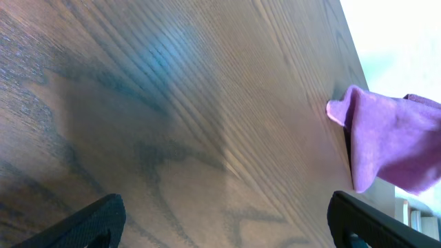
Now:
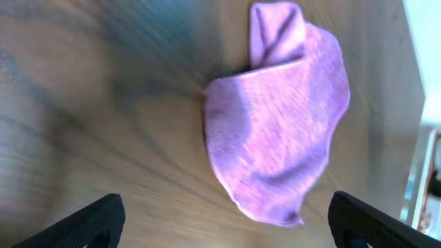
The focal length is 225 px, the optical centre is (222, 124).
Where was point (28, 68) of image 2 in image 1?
[67, 125]
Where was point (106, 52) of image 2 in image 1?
[142, 115]
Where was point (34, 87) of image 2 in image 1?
[67, 145]
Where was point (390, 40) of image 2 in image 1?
hidden
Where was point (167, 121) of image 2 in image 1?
[188, 189]
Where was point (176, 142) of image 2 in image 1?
[194, 214]
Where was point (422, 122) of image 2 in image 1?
[396, 197]
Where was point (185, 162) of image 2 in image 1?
[200, 237]
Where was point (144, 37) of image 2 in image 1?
[177, 103]
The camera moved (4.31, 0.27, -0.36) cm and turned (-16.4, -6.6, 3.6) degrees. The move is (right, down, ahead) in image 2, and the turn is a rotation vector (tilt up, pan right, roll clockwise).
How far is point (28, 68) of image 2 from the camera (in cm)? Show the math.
Same point in image 1: (67, 125)
Lens distortion: small
Corrected for the turn = (67, 125) rotated by (16.4, 6.6, -3.6) degrees = (97, 70)
Parallax in x = 97 - 28 = 69 px
Pixels from centre = 97 - 222 = -125 px
Depth = (focal length · move right - pixels from centre · move ahead) / parallax = (225 · 4.31 - (-125) · (-0.36)) / 69 = (969.75 - 45) / 69 = 924.75 / 69 = 13.4 cm
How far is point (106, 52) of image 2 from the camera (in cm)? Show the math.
Same point in image 1: (142, 115)
Lens distortion: small
Corrected for the turn = (142, 115) rotated by (16.4, 6.6, -3.6) degrees = (165, 54)
Parallax in x = 165 - 106 = 59 px
Pixels from centre = 165 - 222 = -57 px
Depth = (focal length · move right - pixels from centre · move ahead) / parallax = (225 · 4.31 - (-57) · (-0.36)) / 59 = (969.75 - 20.52) / 59 = 949.23 / 59 = 16.1 cm
